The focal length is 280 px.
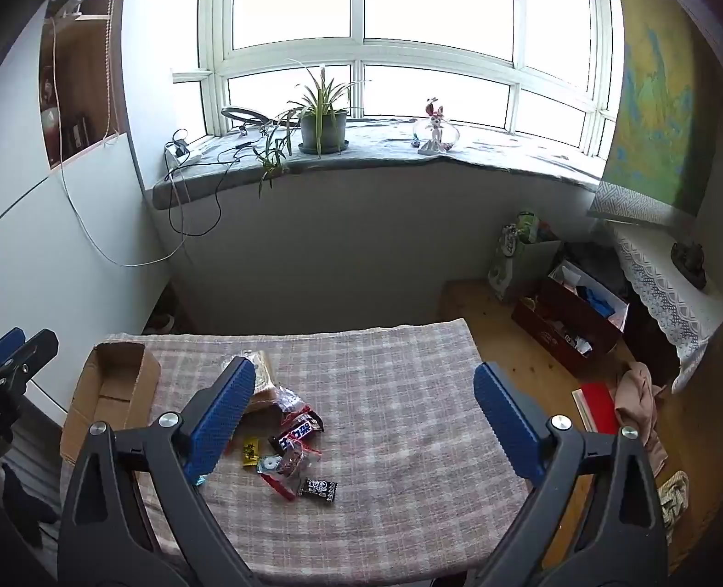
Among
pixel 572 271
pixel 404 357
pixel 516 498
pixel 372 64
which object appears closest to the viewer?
pixel 516 498

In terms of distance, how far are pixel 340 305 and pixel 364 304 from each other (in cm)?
8.2

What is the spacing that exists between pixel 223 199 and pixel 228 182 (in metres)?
0.051

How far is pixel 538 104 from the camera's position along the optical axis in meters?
1.155

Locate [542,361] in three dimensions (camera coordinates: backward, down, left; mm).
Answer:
(-705, 208, -540)

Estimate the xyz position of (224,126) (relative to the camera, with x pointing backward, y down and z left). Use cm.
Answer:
(-112.2, -83.6, 69.2)

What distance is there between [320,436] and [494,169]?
0.779m

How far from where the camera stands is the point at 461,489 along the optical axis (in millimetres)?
292

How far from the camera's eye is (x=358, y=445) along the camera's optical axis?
0.351 m

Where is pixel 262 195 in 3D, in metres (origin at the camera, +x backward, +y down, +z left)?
(-0.685, -0.259, 0.264)

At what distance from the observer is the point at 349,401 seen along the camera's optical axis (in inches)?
15.86

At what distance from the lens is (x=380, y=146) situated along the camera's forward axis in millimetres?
766

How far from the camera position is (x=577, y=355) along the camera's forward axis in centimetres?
62.8

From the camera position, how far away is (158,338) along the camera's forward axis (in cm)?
47.1

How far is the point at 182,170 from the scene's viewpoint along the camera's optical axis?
0.677 m

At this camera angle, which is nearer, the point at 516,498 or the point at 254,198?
the point at 516,498

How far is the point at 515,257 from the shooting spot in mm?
775

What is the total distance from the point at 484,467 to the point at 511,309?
676 millimetres

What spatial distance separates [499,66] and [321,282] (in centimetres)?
144.4

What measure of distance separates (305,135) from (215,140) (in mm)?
697

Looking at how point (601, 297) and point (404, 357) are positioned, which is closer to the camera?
point (404, 357)

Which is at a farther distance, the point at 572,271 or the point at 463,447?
the point at 572,271

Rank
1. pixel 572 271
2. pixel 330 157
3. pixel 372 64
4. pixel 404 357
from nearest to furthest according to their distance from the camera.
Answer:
pixel 404 357, pixel 330 157, pixel 572 271, pixel 372 64
